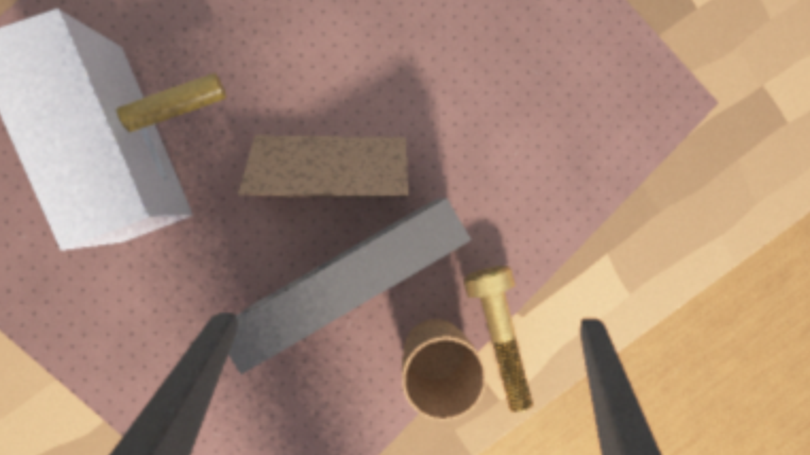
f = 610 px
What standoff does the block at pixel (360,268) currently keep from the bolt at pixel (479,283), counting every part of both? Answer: 3.1cm
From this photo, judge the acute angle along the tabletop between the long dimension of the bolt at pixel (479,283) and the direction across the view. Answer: 75 deg
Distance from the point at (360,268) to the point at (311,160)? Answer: 10.5cm
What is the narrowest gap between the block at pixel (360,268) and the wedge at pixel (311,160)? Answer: 1.3cm
